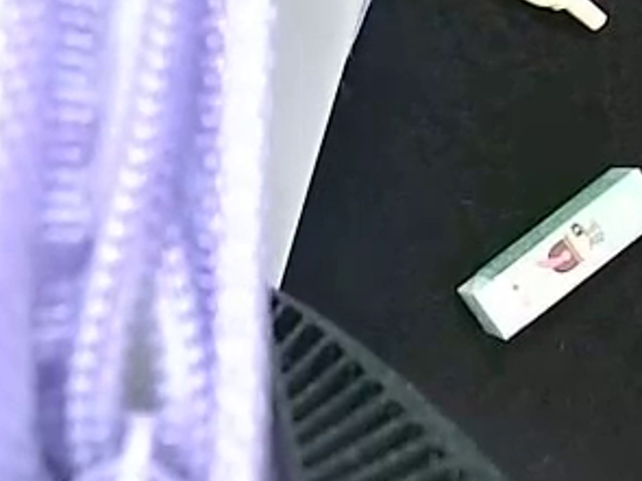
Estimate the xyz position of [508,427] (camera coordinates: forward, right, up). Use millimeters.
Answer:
(298, 54, -54)

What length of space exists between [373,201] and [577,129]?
65 millimetres

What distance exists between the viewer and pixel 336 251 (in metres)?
0.285

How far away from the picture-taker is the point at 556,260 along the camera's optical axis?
0.939 ft

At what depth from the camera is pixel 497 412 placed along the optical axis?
11.70 inches

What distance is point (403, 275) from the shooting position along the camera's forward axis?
290 mm

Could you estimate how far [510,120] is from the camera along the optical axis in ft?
0.956

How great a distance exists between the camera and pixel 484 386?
0.296 meters

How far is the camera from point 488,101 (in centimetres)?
29.0

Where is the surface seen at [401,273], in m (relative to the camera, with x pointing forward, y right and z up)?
(0.290, 0.023, -0.009)

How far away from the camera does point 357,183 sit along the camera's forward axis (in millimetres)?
285

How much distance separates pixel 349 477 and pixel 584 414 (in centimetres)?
22.0

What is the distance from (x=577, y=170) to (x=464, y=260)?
4.3cm

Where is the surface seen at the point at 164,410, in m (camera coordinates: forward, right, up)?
(0.096, -0.015, -0.016)

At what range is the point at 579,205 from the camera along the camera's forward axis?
0.291 metres
